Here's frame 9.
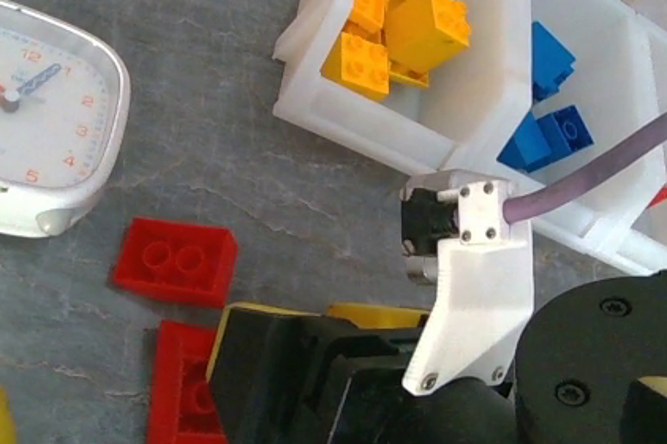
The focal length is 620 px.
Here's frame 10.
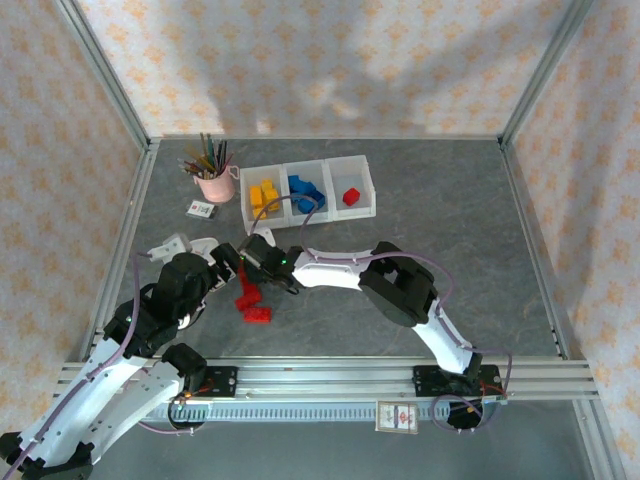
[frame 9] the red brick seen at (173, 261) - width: 4 cm
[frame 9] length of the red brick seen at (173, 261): 5 cm
